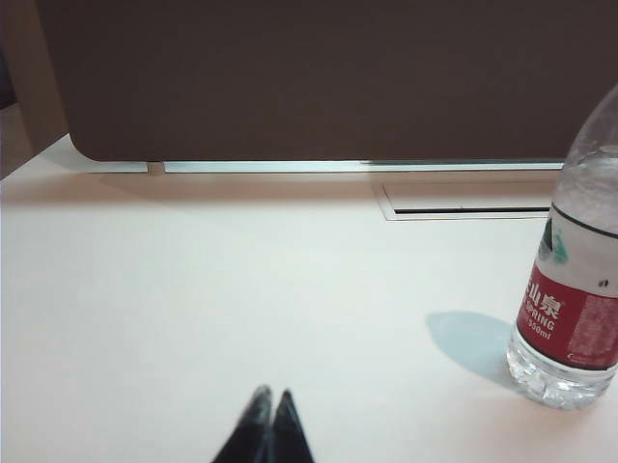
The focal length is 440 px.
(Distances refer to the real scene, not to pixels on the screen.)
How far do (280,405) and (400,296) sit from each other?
0.500ft

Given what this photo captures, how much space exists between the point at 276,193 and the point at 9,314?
31.9cm

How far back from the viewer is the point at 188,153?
0.61 m

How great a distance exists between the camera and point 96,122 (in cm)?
58.3

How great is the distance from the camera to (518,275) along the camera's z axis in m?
0.42

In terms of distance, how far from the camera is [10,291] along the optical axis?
385mm

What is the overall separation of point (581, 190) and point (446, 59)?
38.7cm

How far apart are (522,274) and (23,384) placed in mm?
418

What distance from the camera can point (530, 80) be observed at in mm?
581

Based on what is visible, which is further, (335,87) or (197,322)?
(335,87)

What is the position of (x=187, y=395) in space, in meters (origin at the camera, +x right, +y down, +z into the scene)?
(-0.085, 0.108, 0.290)

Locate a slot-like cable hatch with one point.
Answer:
[463, 202]

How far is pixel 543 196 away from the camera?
579 millimetres

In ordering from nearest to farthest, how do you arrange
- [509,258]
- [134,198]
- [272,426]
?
[272,426], [509,258], [134,198]

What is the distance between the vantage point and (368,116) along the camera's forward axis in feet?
1.96

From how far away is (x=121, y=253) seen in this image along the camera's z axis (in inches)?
17.43

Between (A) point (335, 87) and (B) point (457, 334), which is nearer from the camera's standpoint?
(B) point (457, 334)

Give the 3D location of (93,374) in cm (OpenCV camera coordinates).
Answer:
(-15.5, 9.8, 30.5)
